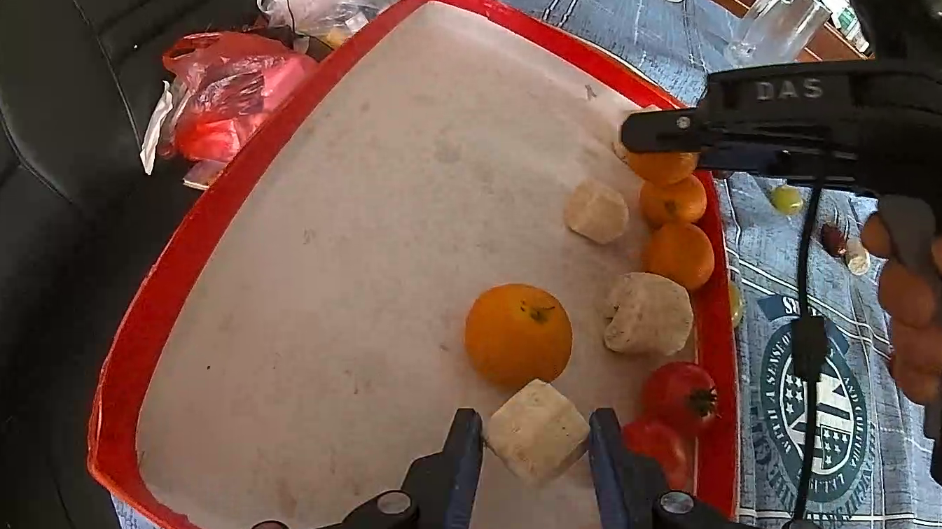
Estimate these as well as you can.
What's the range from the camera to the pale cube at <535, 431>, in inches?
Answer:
4.4 inches
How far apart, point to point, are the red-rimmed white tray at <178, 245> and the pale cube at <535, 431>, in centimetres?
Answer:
11.8 centimetres
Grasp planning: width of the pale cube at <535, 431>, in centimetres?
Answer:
2.5 centimetres
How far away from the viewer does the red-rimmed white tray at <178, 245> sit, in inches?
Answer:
3.7 inches
